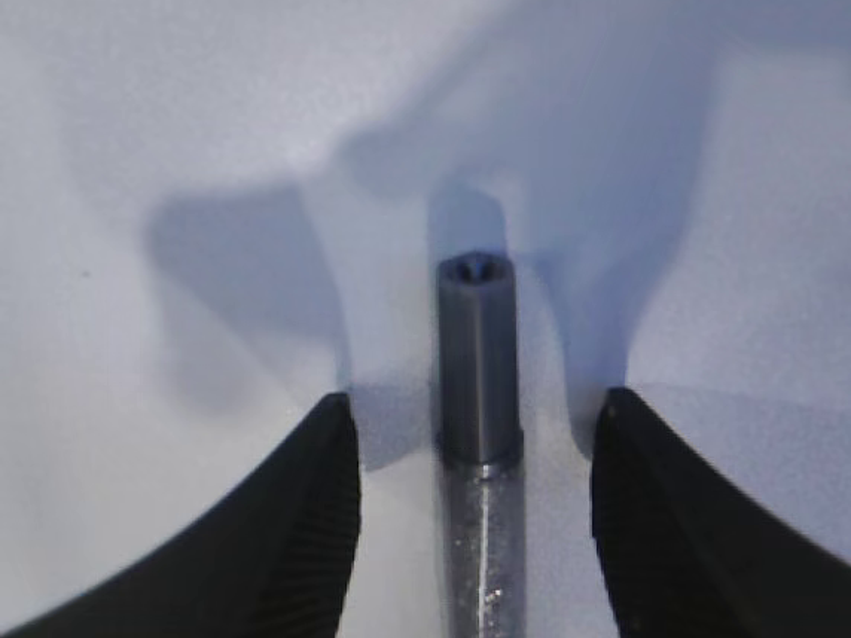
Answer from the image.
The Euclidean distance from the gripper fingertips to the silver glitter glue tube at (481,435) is 11 mm.
